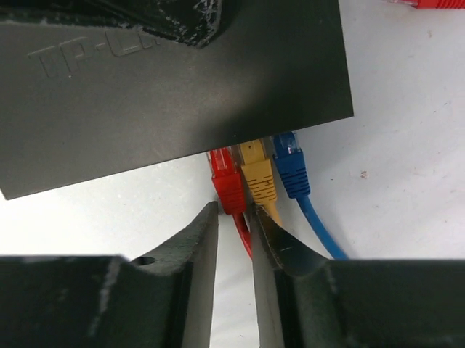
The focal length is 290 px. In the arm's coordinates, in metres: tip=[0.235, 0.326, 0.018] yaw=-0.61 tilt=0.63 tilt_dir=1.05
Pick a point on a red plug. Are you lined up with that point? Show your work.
Red plug: at (227, 182)
Going straight down, the gripper lands at: (233, 208)
Offset right in the image ≈ -0.002 m
Offset up in the image ≈ 0.018 m
Image right, in the arm's axes = (cos(yaw), sin(yaw)) = (cos(-0.61), sin(-0.61)) = (0.820, -0.573)
Image up, in the arm's axes = (-sin(yaw), cos(yaw)) = (0.573, 0.820)
Move = offset right * image right + offset up * image up = -0.002 * (0.820, -0.573) + 0.018 * (0.573, 0.820) = (0.009, 0.016) m
Goal = tip + move = (0.235, 0.326) + (0.009, 0.016) = (0.244, 0.342) m
Length of the move = sqrt(0.009^2 + 0.016^2) = 0.018 m
Lined up (within 0.02 m)? 0.018 < 0.02, so yes
